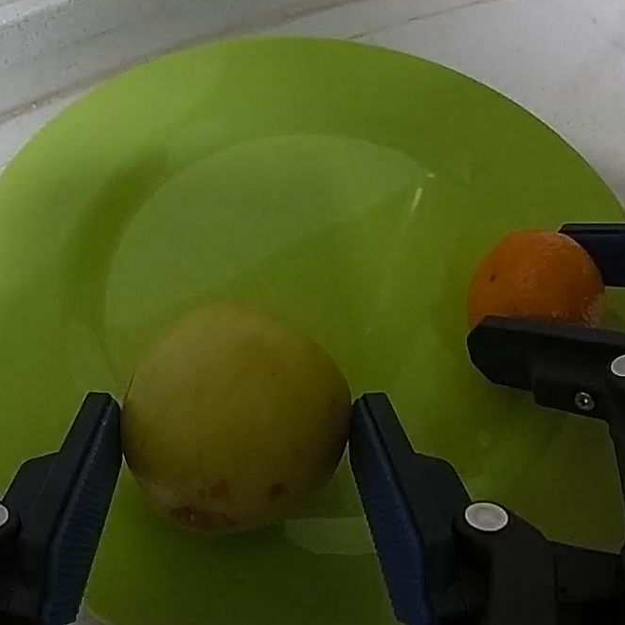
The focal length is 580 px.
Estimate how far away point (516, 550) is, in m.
0.065
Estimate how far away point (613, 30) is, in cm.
28.9
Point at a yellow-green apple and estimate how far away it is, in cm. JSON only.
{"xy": [238, 421], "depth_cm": 10.2}
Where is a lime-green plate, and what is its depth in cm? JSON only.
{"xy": [242, 147], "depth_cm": 20.5}
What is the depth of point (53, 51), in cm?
22.0
